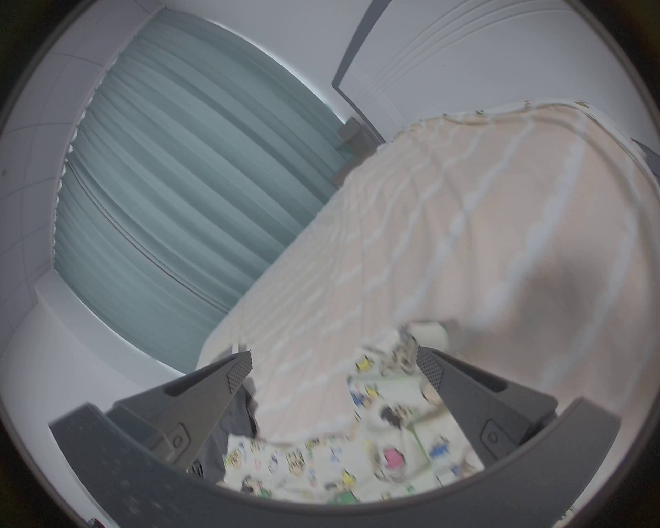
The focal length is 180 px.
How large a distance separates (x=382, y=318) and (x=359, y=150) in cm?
113.5

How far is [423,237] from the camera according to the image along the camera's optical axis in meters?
0.207

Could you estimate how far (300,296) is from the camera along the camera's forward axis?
50.8 cm

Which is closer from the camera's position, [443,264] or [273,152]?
[443,264]

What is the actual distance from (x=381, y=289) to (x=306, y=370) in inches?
7.76

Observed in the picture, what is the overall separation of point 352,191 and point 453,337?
426mm

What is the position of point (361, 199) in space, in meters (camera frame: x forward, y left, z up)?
(0.406, -0.075, 0.155)

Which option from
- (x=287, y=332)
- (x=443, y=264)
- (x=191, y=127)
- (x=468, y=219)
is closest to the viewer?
(x=468, y=219)

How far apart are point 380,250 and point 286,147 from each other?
3.768ft

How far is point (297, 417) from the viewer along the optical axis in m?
0.233

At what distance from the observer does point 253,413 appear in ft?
1.007

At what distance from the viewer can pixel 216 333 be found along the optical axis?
3.765ft

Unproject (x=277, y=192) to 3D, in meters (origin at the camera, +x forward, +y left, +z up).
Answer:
(1.142, 0.354, 0.489)

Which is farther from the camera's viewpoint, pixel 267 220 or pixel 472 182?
pixel 267 220

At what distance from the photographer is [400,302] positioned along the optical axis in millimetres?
221

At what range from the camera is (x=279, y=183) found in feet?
3.666

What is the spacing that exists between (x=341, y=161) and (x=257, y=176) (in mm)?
612

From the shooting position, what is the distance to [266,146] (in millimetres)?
1012

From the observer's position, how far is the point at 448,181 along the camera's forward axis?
0.615 feet

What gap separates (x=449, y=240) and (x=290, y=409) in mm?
351

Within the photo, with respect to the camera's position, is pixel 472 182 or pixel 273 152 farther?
pixel 273 152

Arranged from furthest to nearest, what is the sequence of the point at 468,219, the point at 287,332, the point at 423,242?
the point at 287,332 > the point at 423,242 > the point at 468,219

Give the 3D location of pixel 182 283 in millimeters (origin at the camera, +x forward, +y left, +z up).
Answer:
(1226, 1240, -159)
